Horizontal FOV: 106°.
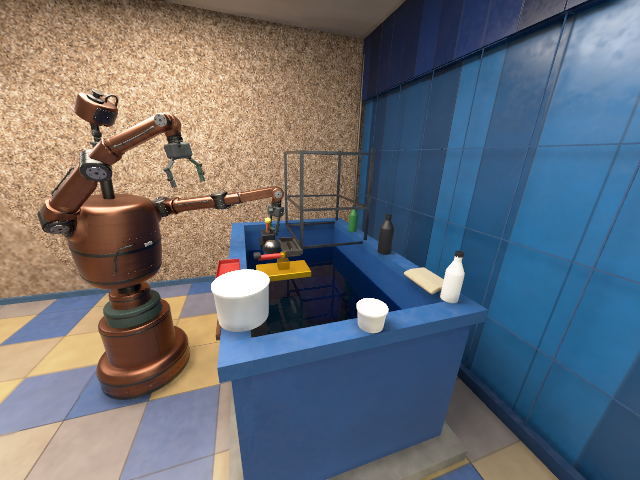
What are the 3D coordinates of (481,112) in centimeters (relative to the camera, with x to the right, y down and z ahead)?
(101.6, -80.2, 151.1)

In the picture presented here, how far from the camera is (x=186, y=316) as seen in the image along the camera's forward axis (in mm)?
2291

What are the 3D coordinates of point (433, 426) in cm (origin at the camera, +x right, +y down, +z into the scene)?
(58.8, 96.7, 124.4)

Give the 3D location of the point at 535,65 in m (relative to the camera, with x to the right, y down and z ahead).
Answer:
(1.098, -0.889, 1.223)

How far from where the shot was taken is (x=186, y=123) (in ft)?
7.827

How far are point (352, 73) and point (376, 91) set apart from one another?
1.539 feet

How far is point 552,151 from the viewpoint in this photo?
1.183 meters

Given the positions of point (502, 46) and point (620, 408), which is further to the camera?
point (502, 46)

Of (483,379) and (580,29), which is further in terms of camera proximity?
(483,379)

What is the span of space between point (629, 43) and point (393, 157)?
5.088 ft

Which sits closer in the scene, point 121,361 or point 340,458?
point 340,458

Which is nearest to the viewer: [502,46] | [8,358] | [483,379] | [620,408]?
[620,408]

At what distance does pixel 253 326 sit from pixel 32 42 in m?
2.979

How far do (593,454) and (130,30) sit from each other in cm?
413.9

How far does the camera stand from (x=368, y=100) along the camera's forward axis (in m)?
2.758

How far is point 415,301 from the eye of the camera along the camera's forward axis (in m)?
1.318

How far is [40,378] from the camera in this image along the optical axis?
1.631 meters

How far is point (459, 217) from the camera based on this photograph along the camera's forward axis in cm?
172.3

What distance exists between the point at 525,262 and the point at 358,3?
2.368 metres

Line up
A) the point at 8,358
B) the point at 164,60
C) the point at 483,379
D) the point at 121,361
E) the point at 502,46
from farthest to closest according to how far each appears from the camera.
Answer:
the point at 164,60, the point at 8,358, the point at 483,379, the point at 121,361, the point at 502,46

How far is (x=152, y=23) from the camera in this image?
2.086m

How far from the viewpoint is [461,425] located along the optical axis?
1413mm

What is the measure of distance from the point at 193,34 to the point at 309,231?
2083 mm
